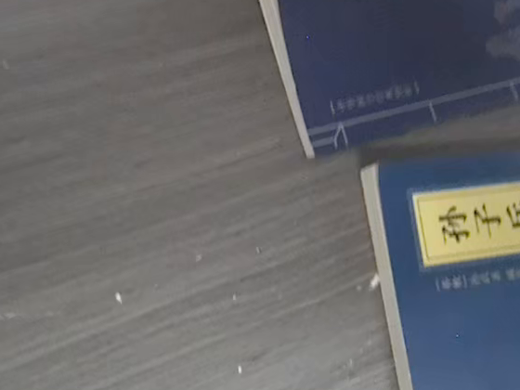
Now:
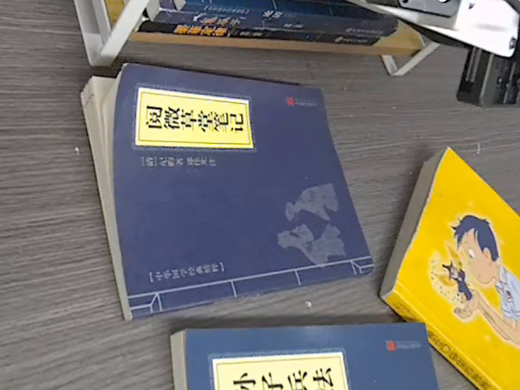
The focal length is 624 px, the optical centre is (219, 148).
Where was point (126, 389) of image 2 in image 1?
[316, 231]
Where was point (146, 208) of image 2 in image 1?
[318, 28]
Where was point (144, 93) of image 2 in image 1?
out of view
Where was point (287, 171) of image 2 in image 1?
out of view
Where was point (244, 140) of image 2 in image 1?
out of view
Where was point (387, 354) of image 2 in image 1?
out of view
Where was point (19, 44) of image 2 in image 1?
out of view
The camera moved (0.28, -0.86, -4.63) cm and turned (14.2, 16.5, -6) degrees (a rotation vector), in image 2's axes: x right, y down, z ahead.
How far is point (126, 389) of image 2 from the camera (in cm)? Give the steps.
In image 1: (316, 231)
Lens distortion: small, but non-square pixels can throw off triangulation
Depth ≈ 31.6 cm
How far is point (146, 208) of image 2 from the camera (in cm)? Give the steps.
In image 1: (318, 28)
Lens distortion: small, but non-square pixels can throw off triangulation
Depth ≈ 34.8 cm
